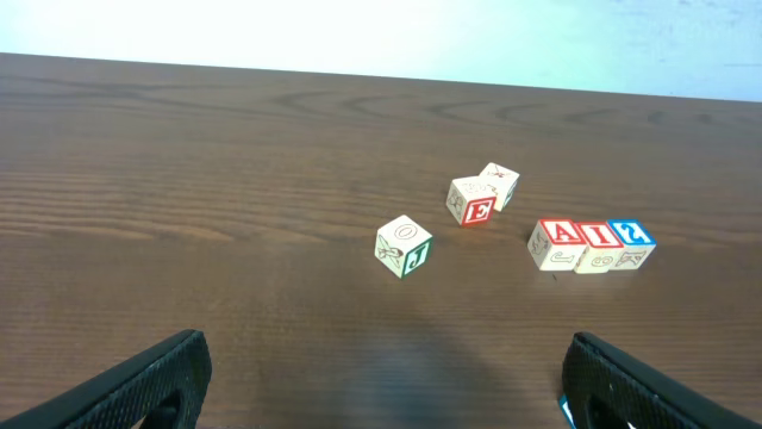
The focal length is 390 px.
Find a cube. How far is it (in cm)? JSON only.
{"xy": [634, 236], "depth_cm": 31.0}
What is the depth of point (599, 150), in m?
0.476
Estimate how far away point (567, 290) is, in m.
0.301
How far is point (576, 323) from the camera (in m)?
0.278
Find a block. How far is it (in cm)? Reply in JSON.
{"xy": [403, 238], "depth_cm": 28.4}
